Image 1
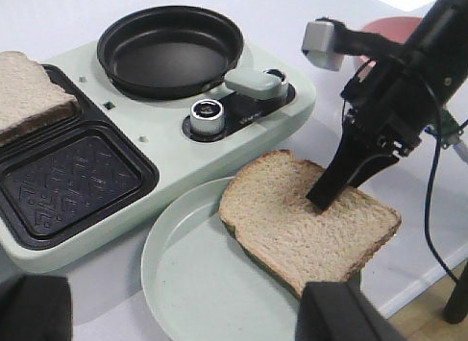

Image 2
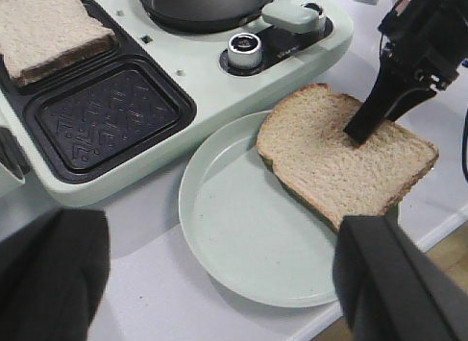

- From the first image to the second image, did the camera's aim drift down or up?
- Down
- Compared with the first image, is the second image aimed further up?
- No
